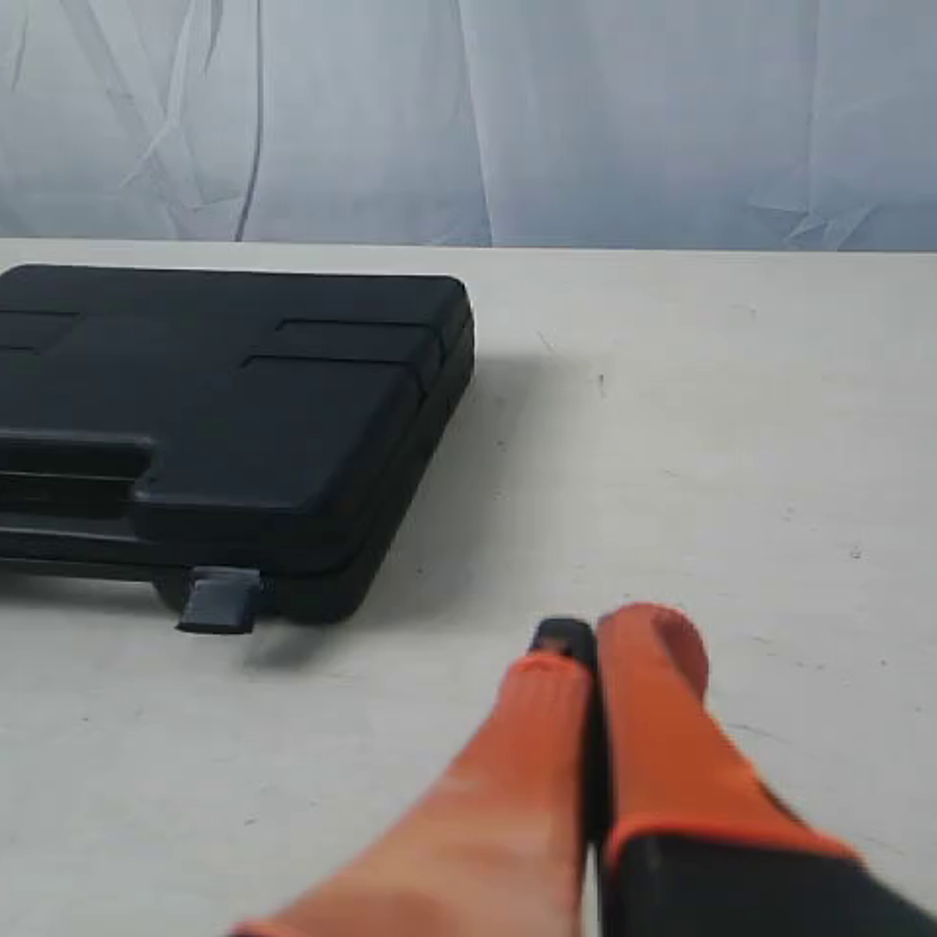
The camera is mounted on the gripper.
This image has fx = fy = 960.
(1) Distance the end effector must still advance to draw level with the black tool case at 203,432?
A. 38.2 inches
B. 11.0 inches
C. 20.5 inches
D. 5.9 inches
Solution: B. 11.0 inches
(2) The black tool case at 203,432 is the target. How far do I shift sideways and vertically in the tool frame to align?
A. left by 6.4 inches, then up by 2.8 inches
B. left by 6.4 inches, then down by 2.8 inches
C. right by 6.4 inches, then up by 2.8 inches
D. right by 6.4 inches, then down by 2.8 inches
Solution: B. left by 6.4 inches, then down by 2.8 inches
